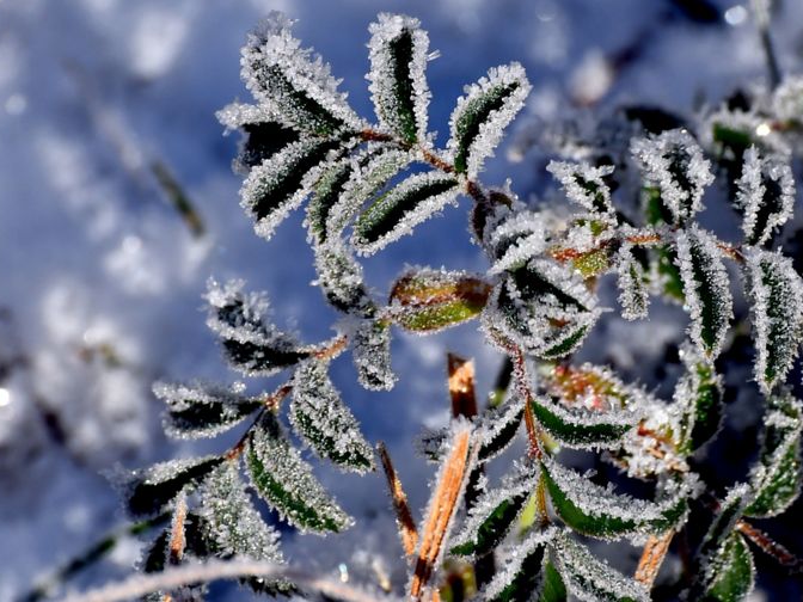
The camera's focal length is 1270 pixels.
Operator: what depth is the dry grass blade at x=399, y=503 at
Robot: About 12.0 cm from the camera.
